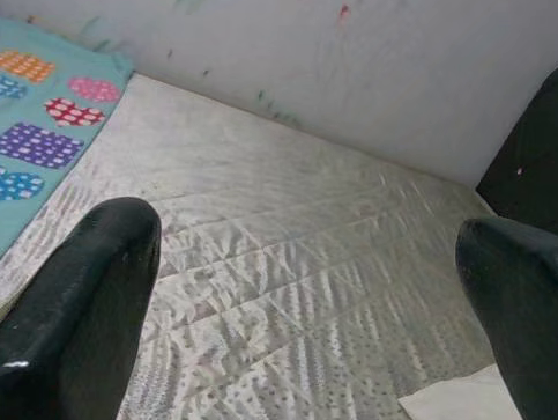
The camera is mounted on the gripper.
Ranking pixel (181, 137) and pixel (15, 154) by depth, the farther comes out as pixel (181, 137).
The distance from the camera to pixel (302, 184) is 1.141 meters.
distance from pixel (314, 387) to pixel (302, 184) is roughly 0.588 meters
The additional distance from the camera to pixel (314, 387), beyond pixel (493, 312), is 0.545 meters.
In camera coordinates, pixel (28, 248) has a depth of 0.648 meters.
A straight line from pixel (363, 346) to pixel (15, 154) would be 0.664 meters long.
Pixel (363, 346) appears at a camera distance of 0.738 meters.
